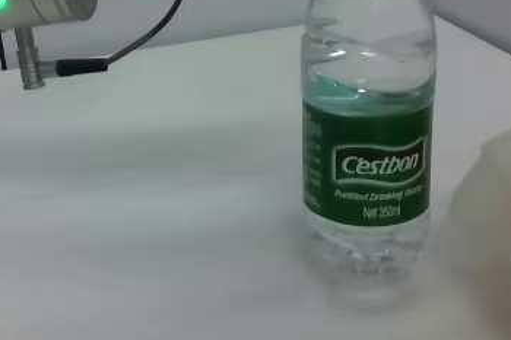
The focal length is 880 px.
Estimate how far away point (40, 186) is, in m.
0.566
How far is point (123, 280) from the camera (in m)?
0.462
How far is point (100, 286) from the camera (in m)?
0.457
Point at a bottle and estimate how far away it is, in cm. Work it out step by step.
Location: (368, 40)
Endpoints: (304, 121), (431, 121)
Size in the image = 431 − 304 = 127 px
Real size ≈ 5.5 cm
Distance from the camera = focal length × real size ÷ size in the image = 880 × 5.5 ÷ 127 = 38.1 cm
